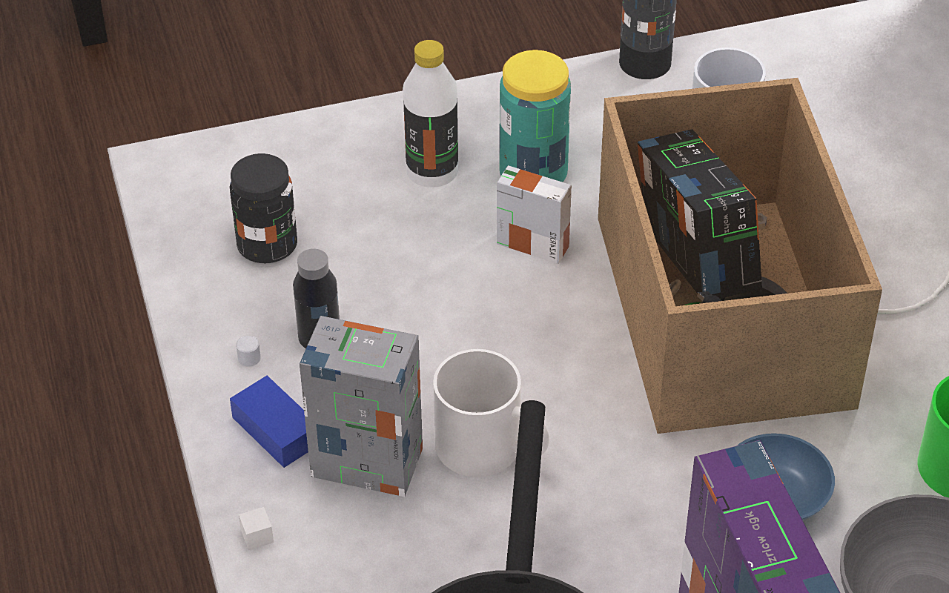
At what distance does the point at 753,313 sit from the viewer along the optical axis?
188.0cm

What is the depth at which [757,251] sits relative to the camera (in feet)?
6.419

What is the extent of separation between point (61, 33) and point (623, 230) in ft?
6.805

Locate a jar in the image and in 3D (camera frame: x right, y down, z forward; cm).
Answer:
(535, 114), at (6.3, -18.8, 212.8)

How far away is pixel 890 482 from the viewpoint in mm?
1945

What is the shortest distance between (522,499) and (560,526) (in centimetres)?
14.8

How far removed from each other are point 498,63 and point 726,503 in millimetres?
2295

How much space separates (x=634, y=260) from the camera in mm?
2004

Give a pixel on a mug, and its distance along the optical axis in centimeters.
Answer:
[482, 431], 190.3 centimeters

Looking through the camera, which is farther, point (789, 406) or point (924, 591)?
point (789, 406)

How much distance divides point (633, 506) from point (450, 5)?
212.2cm

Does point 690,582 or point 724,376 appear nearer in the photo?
point 690,582

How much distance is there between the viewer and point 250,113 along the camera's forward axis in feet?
12.118

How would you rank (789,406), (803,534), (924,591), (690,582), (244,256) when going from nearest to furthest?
(803,534) < (690,582) < (924,591) < (789,406) < (244,256)

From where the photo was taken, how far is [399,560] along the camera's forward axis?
1.885 m

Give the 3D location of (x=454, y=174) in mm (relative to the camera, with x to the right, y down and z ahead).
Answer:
(-21, -132, 2231)

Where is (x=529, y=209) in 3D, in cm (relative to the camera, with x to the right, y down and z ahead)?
(5.7, -8.9, 210.6)

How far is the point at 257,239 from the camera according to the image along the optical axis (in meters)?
2.114

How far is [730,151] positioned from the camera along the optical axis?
2136 mm
